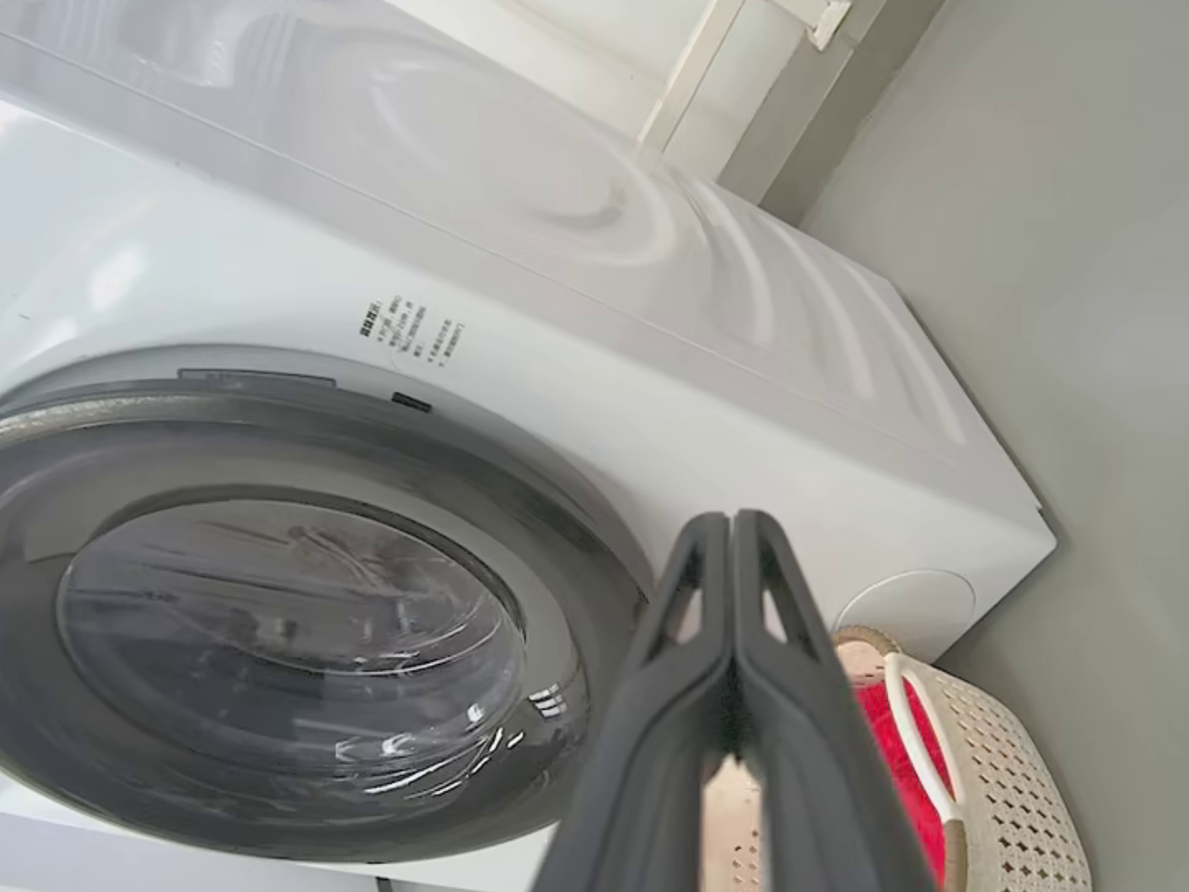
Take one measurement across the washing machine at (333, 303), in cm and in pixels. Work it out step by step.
True size ≈ 67.4 cm
Opposite edges: (236, 853), (387, 6)
Size in the image = √((387 − 236)² + (853 − 6)²) = 860 px
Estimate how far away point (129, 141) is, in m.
0.361
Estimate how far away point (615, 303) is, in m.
0.505
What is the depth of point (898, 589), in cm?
60.0
